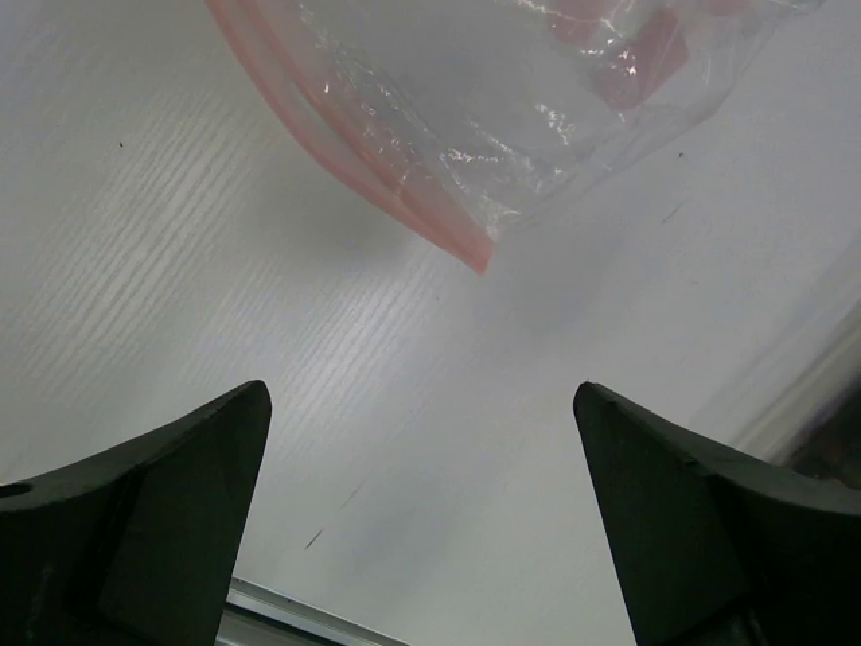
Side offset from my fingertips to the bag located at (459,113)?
0.014 metres to the right
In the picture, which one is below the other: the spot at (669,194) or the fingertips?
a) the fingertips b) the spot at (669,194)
a
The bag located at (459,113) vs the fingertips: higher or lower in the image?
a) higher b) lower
a
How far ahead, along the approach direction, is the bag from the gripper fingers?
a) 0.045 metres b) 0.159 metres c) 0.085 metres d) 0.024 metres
b
